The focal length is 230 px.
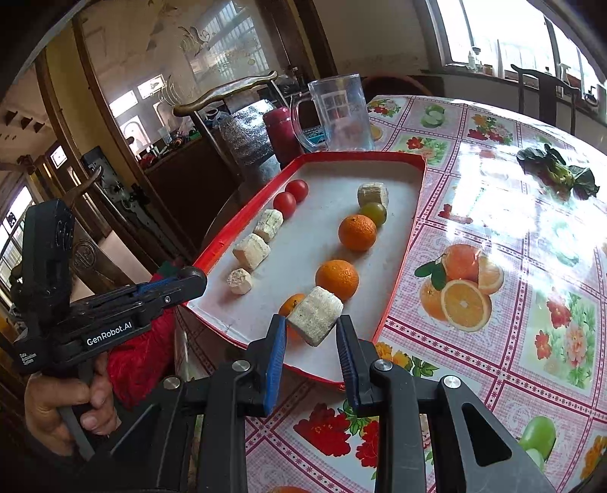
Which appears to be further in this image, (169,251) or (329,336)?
(169,251)

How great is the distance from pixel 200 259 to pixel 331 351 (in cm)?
17.6

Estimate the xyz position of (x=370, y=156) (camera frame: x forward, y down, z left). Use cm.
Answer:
(31.3, -15.5, -9.1)

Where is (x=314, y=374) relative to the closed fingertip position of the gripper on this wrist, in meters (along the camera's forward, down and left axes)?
(0.027, 0.046, -0.003)

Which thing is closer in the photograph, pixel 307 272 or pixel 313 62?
pixel 307 272

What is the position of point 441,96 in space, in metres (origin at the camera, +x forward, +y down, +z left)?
(1.088, -1.111, -0.893)

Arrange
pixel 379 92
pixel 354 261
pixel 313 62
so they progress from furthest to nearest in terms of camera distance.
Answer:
1. pixel 379 92
2. pixel 313 62
3. pixel 354 261

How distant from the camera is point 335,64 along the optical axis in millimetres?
1295

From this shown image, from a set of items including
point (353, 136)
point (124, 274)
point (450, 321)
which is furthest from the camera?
point (124, 274)

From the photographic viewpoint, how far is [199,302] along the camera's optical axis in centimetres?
23.7

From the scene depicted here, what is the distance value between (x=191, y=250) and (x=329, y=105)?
3.766 ft

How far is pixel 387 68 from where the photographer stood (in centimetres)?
119.3

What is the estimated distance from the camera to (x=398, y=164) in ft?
0.969

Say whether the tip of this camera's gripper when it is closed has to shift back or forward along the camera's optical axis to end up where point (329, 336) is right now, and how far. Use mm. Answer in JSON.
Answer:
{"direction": "forward", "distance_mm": 44}

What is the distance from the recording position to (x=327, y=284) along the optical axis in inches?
7.06

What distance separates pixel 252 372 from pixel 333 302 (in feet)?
0.193

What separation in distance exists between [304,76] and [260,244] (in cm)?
160.6

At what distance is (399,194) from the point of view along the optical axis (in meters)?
0.267

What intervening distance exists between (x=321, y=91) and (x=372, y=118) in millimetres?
175

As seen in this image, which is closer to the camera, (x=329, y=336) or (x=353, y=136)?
(x=329, y=336)

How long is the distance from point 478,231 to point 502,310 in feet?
0.307

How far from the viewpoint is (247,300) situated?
222 mm

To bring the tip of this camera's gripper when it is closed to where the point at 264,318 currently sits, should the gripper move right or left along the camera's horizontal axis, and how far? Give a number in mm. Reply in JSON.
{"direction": "left", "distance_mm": 41}

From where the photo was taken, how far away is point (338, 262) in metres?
0.185

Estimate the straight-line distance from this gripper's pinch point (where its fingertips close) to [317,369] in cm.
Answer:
5.1

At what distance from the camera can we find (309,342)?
0.118 meters

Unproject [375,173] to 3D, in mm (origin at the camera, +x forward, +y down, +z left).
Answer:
(309, -126, -96)
